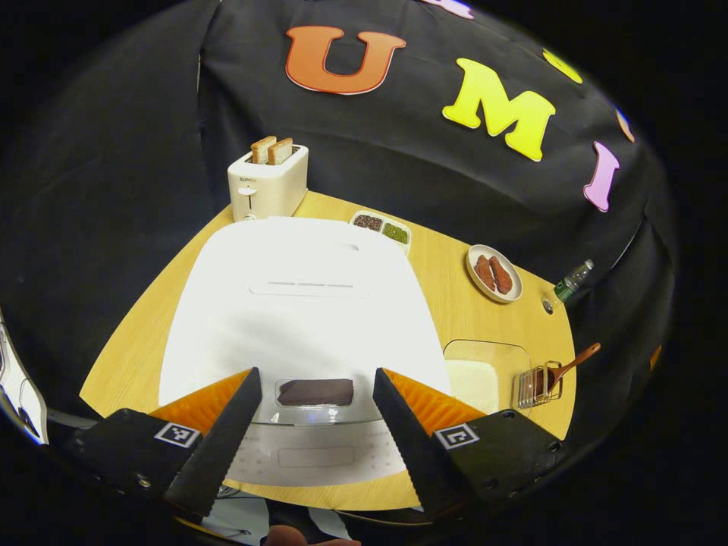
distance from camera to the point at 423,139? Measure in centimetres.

About 54 cm.

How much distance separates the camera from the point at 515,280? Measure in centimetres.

About 57 cm.

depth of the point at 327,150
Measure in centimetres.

About 59 cm.

